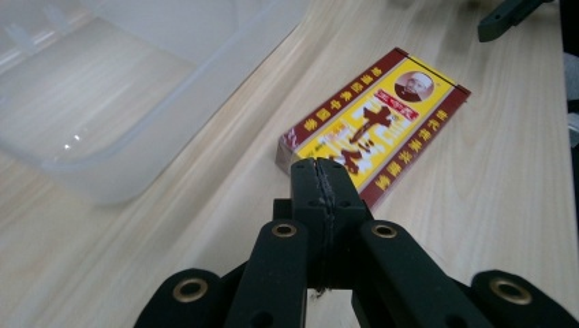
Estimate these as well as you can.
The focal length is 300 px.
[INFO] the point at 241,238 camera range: 14.8cm
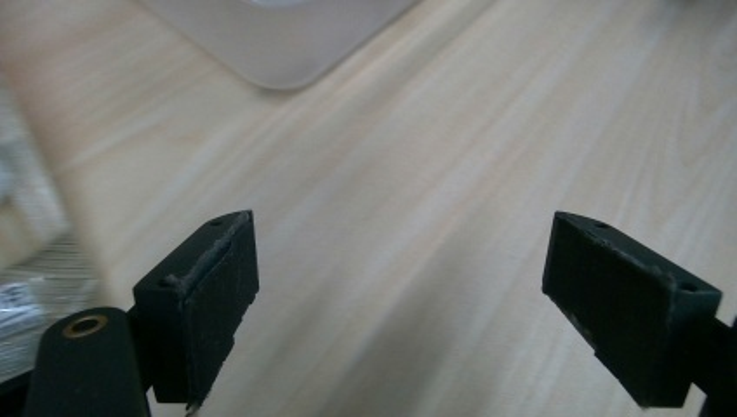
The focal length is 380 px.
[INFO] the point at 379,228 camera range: 14.7cm
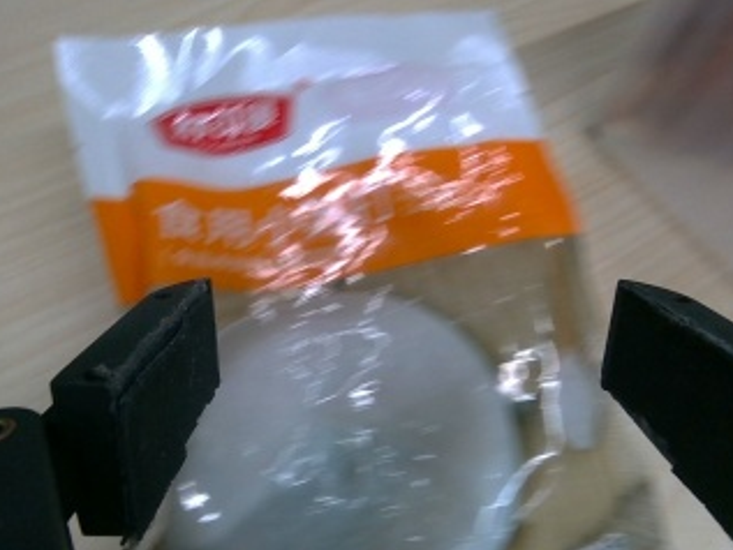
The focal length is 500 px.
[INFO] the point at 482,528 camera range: 12.4cm
